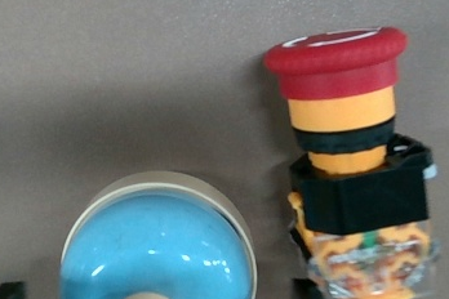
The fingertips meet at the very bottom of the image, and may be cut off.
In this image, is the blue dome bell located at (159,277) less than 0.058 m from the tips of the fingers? yes
